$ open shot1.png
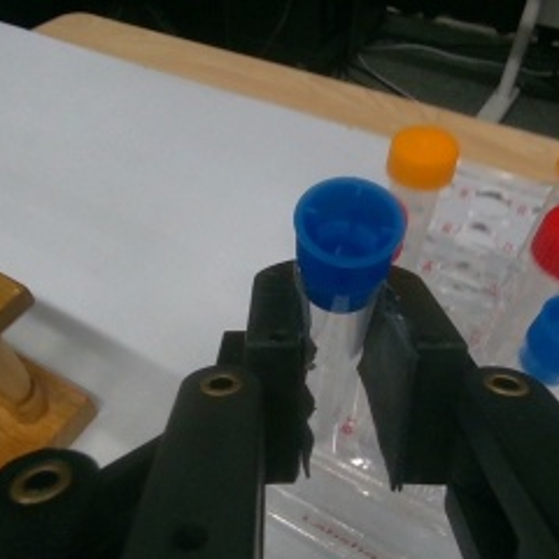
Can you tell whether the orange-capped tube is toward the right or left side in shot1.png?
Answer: right
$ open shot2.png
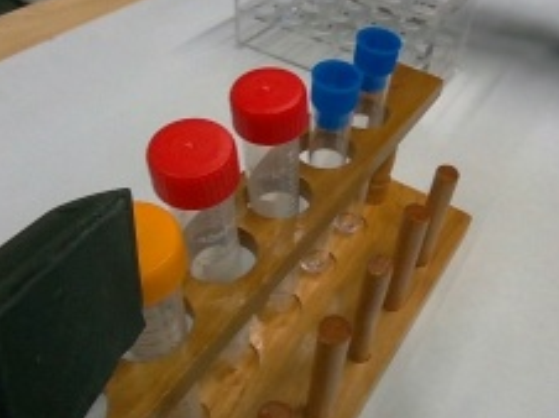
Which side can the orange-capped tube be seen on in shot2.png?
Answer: left
